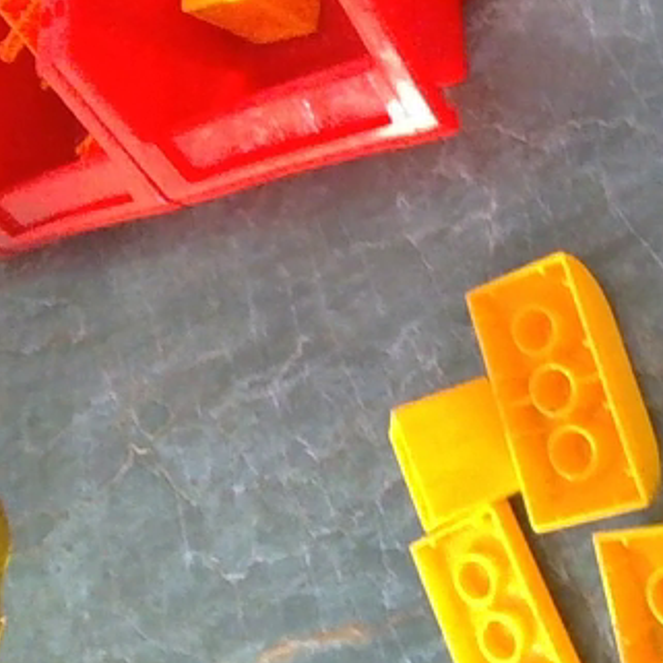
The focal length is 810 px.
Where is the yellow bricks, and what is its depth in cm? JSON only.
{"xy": [571, 391], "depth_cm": 20.8}
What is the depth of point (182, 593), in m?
0.309
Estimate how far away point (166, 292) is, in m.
0.338
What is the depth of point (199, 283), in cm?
32.6
